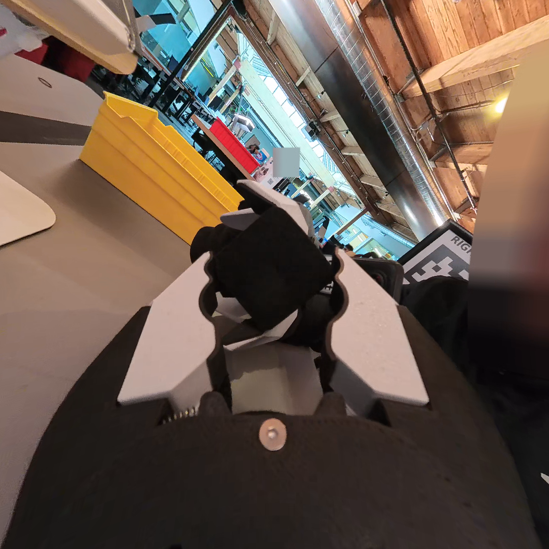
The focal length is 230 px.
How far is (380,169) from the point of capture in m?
4.297

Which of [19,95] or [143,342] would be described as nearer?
[143,342]

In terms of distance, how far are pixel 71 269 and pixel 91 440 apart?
22.2cm

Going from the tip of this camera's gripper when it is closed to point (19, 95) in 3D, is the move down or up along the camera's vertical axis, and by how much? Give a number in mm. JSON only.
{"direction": "up", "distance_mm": 240}

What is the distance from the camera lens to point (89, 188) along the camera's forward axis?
31.1cm

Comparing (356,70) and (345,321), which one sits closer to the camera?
(345,321)

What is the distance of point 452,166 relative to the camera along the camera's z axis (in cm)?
368.3

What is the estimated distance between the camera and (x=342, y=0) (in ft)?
9.004

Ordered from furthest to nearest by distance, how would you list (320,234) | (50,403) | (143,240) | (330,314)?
1. (320,234)
2. (330,314)
3. (143,240)
4. (50,403)

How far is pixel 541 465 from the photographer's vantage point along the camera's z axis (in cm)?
24.6

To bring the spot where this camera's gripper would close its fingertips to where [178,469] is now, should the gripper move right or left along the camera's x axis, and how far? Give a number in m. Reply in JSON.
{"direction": "left", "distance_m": 0.019}

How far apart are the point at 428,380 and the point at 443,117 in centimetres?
490.7

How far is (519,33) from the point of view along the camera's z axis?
2.073 m

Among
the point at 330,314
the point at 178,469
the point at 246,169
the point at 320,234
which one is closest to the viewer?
the point at 178,469

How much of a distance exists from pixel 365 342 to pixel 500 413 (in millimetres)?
370

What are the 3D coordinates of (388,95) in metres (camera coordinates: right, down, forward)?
(1.619, -2.544, 3.265)

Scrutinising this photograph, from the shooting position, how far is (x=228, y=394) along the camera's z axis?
10.12 inches

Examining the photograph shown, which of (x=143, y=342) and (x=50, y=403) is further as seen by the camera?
(x=50, y=403)

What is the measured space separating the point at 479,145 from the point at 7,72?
4824 mm

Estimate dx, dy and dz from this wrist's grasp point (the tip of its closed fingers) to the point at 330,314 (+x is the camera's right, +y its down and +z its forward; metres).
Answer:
(0.111, 0.095, 0.305)

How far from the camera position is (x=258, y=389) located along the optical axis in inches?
11.91

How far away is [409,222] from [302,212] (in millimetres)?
5512

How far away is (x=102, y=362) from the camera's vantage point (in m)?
0.068

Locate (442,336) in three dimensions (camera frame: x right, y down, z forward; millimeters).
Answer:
(278, 103, 382)

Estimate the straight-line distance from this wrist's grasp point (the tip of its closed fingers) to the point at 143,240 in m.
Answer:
0.255

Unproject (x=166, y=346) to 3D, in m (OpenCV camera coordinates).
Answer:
(-0.034, 0.023, 0.073)

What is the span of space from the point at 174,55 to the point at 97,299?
6.715m
